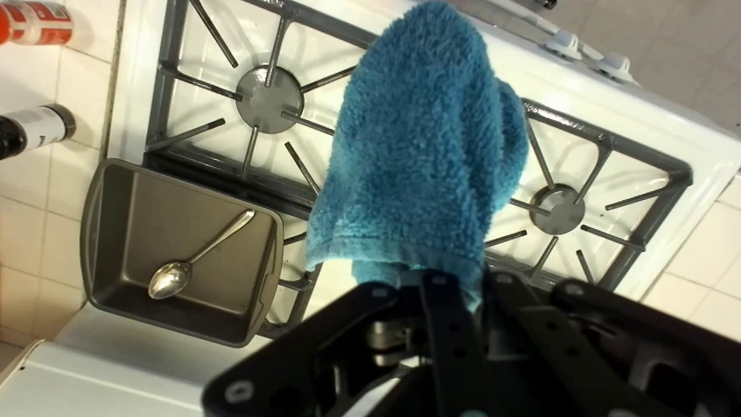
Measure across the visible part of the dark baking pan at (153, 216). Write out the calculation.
Real size ≈ 24.3 cm
Edges: (82, 226), (277, 283)
Apparent size = sqrt((277 - 82)^2 + (283 - 226)^2) = 203 px
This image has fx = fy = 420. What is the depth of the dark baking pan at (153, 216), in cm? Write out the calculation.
Depth = focal length * real size / apparent size = 420 * 24.3 / 203 = 50.3 cm
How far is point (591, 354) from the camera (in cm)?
8.8
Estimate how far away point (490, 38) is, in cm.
47.9
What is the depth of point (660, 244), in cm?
57.8
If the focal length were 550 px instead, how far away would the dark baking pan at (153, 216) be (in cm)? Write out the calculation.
Depth = focal length * real size / apparent size = 550 * 24.3 / 203 = 65.8 cm
